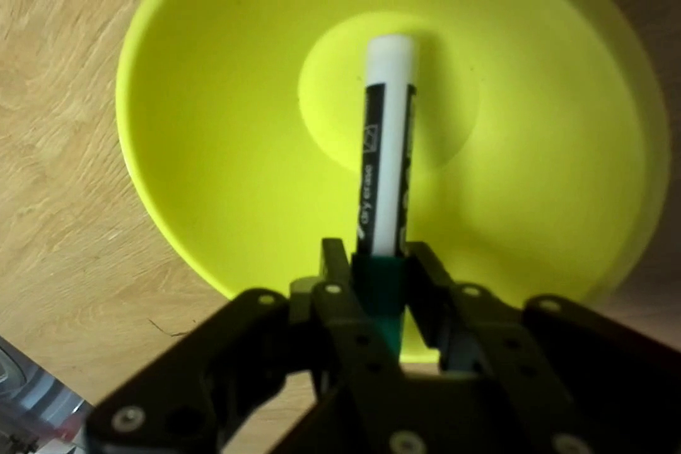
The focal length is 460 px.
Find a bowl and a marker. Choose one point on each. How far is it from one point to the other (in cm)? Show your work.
Bowl: pixel (542, 140), depth ≈ 15.2 cm
Marker: pixel (393, 48), depth ≈ 15.6 cm
Gap across the image ≈ 5.7 cm
Depth gap = 15.6 - 15.2 = 0.4 cm
Distance = sqrt(gap across the image^2 + depth gap^2) = sqrt(5.7^2 + 0.4^2) = 5.7 cm
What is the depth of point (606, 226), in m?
0.128
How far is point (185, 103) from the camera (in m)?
0.184
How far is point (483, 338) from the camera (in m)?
0.099
